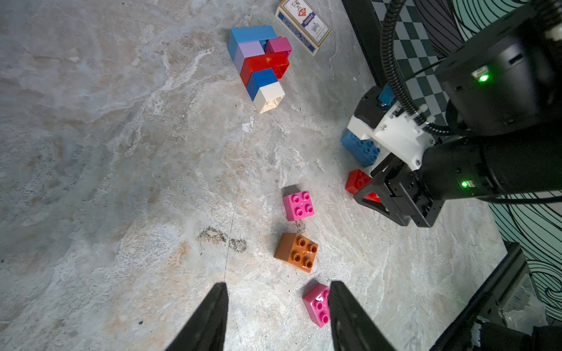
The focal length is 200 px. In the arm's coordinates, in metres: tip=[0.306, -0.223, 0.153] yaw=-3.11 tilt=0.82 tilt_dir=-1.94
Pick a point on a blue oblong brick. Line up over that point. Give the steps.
Blue oblong brick: pixel (361, 149)
Where the gripper would land: (227, 259)
Error right in the image ~ 0.200 m
Error up in the image ~ 0.152 m
Image right, in the arm's axes = (cos(yaw), sin(yaw)) = (cos(-3.11), sin(-3.11)) = (-1.000, -0.032)
Image up, in the arm's axes = (-sin(yaw), cos(yaw)) = (0.032, -1.000)
Move = error right * image right + error up * image up = 0.200 * (-1.000, -0.032) + 0.152 * (0.032, -1.000) = (-0.195, -0.158) m
New position = tip + move = (0.306, -0.223) + (-0.195, -0.158) = (0.111, -0.381) m
Distance to move = sqrt((-0.195)**2 + (-0.158)**2) = 0.251 m
Lined up to begin with (within 0.02 m)? 0.251 >= 0.02, so no
